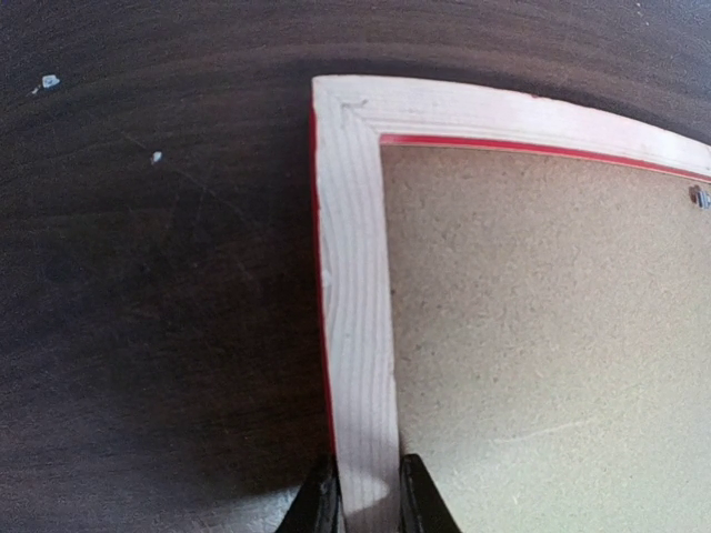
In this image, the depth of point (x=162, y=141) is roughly 0.090 meters.
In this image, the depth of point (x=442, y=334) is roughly 0.099 meters.
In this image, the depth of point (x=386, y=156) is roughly 0.096 meters.
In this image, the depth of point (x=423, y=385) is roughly 0.098 meters.
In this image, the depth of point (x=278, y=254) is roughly 0.098 meters.
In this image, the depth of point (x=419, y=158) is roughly 0.098 meters.
